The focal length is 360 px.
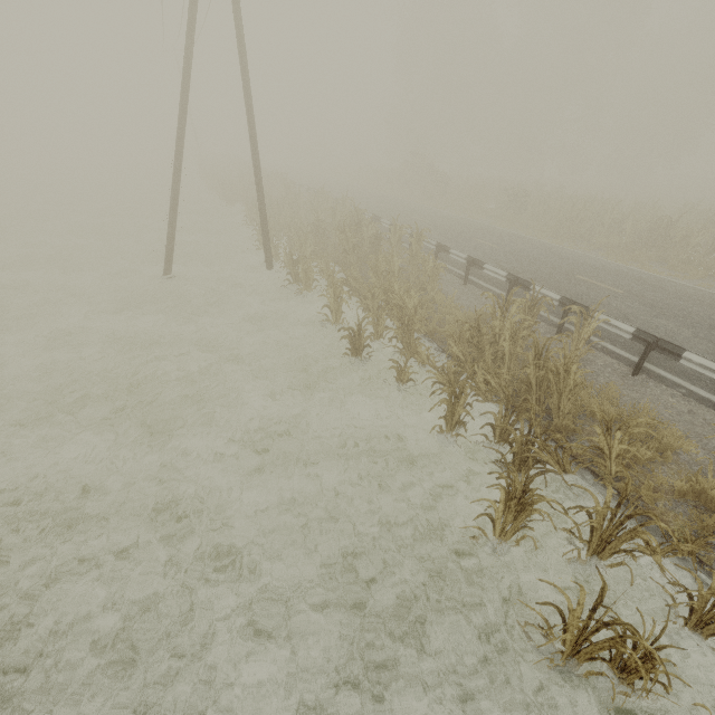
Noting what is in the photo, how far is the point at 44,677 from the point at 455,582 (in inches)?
196

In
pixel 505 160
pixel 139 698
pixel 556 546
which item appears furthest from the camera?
pixel 505 160

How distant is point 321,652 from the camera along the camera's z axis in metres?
4.25

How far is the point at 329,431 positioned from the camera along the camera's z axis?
24.3 ft

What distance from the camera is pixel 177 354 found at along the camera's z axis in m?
9.79

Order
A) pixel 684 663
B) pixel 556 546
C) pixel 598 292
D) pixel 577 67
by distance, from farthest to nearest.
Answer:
1. pixel 577 67
2. pixel 598 292
3. pixel 556 546
4. pixel 684 663

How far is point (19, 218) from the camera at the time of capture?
23391 mm

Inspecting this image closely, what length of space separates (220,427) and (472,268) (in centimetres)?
1085

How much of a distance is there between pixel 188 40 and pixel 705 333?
16.5 metres

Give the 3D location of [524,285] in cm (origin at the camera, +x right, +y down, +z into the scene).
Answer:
(496, -214, 1062)

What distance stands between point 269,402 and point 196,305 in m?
6.22

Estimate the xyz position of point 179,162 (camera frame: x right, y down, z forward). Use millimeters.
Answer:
(-5876, -6429, 11789)

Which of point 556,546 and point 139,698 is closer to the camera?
point 139,698

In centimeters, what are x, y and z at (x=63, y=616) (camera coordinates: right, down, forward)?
(-370, 325, 449)

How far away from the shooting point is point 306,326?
11.4 m

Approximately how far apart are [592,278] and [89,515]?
15.6m

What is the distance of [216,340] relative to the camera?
34.5 ft

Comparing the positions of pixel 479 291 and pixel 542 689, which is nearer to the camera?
pixel 542 689

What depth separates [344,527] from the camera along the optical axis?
5.61 meters

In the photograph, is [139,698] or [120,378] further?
[120,378]

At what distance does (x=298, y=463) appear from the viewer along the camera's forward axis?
21.9 ft

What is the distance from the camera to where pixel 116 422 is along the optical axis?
747 cm
